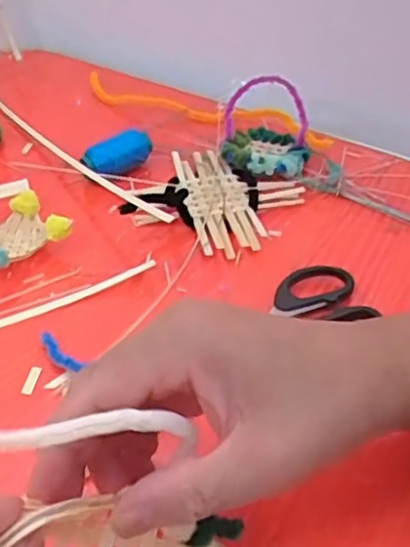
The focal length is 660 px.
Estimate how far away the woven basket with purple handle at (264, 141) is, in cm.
49.9
